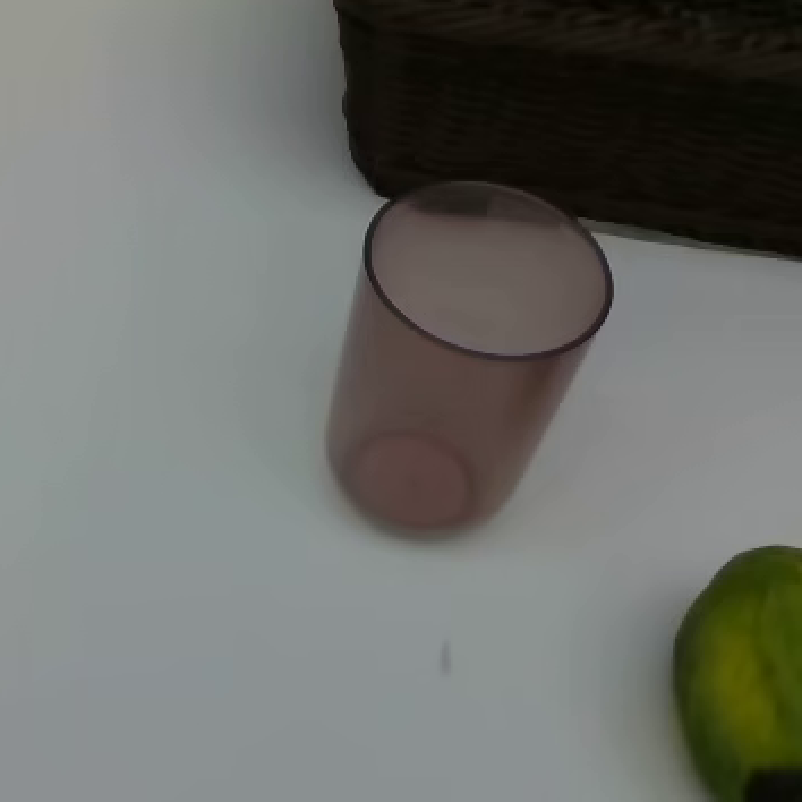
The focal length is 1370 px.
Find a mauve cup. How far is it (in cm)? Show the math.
Pixel: (483, 300)
Edges: (435, 532), (505, 188)
Span in the image = √((505 - 435)² + (532 - 188)²) = 351 px
True span ≈ 10.5 cm
Distance from the camera = focal length · true span / span in the image = 1370 · 10.5 / 351 = 41.0 cm
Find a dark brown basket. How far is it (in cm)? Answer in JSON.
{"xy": [739, 89], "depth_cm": 45.8}
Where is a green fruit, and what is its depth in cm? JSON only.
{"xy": [794, 655], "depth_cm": 36.2}
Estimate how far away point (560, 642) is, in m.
0.42
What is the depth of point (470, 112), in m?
0.48
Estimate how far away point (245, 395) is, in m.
0.46
